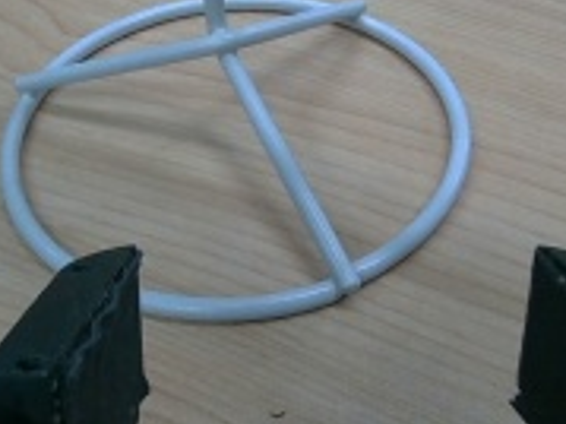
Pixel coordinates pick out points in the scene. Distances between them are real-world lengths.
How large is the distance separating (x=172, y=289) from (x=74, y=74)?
0.082 m

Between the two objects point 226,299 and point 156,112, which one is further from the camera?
point 156,112

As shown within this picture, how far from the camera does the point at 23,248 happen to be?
17.7 cm

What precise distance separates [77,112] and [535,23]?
155 mm

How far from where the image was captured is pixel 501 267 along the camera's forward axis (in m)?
0.170

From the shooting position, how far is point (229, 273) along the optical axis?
0.557 ft

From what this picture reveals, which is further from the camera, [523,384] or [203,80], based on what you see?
[203,80]

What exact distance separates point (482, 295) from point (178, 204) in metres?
0.082

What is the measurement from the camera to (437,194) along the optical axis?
0.593ft

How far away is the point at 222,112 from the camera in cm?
21.1

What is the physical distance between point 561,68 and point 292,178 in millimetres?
107

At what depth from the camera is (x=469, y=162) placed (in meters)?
0.190

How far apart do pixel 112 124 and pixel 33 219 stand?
43 millimetres

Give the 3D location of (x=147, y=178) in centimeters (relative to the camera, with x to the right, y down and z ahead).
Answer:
(-3.8, -0.9, 19.3)

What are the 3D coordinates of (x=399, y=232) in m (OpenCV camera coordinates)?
(0.030, 0.005, 0.177)

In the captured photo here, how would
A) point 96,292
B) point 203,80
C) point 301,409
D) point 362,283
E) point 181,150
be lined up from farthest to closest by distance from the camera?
point 203,80 > point 181,150 > point 362,283 > point 301,409 > point 96,292

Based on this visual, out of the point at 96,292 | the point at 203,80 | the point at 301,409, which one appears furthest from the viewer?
the point at 203,80

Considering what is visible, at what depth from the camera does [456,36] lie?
23.5 centimetres

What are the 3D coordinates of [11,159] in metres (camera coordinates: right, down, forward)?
(-0.077, -0.015, 0.194)

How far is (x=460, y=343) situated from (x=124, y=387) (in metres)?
0.092

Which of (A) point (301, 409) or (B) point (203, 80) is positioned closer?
(A) point (301, 409)

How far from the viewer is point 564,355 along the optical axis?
0.090 m

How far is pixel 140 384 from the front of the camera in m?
0.097
